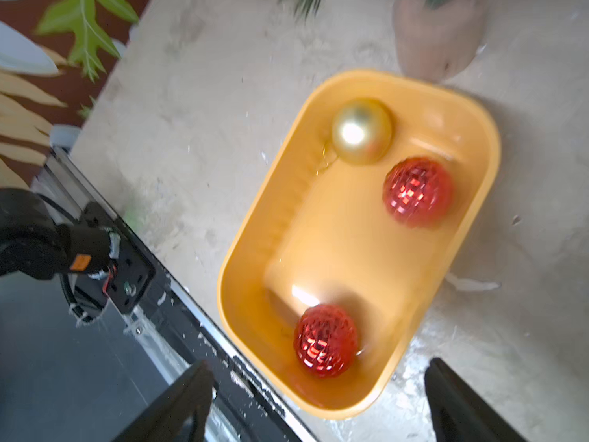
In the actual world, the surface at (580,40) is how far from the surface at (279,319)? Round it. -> 14 inches.
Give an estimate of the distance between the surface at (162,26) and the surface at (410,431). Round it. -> 25 inches.
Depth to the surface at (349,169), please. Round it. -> 11 inches.
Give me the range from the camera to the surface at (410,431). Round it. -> 8 inches.
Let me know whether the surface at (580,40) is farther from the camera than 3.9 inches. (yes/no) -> Yes.
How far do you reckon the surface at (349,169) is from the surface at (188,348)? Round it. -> 11 inches.
